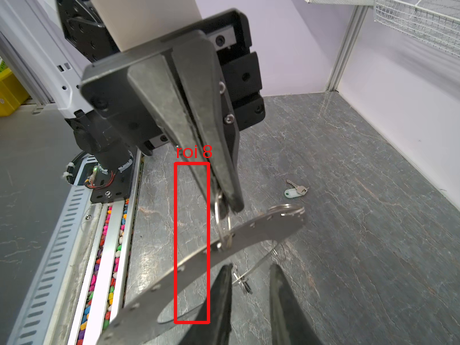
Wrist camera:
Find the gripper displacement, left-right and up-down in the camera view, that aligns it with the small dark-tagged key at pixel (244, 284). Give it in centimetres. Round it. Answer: Left 1 centimeter, down 22 centimeters
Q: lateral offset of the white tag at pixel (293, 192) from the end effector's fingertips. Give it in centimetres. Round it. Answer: Right 11 centimeters
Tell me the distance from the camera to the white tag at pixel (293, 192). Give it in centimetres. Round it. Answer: 45 centimeters
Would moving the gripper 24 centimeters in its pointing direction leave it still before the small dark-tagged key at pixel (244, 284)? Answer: No
